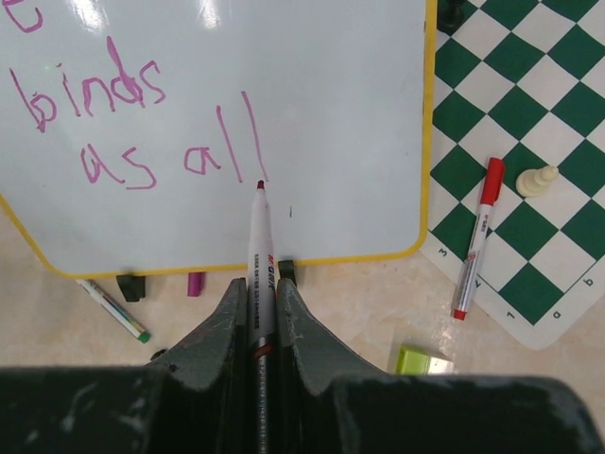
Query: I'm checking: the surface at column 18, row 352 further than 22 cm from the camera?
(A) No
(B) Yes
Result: B
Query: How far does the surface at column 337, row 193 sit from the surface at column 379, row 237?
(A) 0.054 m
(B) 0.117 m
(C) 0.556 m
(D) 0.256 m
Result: A
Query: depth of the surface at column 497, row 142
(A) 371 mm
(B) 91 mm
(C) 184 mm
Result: A
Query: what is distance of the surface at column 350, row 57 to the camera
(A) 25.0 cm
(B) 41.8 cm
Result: A
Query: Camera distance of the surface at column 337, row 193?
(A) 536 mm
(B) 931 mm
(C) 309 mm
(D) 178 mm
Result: C
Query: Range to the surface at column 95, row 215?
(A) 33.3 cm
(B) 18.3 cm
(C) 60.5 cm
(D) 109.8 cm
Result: A
